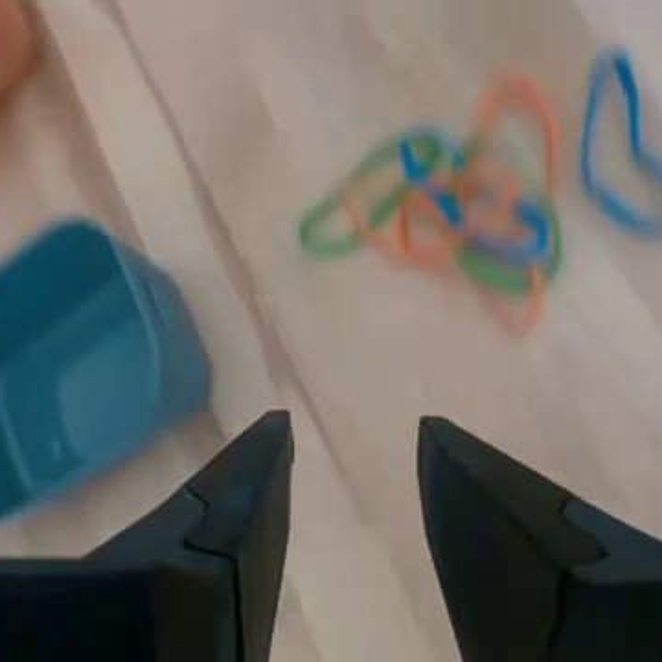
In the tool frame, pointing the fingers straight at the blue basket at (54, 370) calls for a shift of 15.1 cm left and 8.0 cm down.
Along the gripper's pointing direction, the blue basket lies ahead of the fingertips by 20.8 cm.
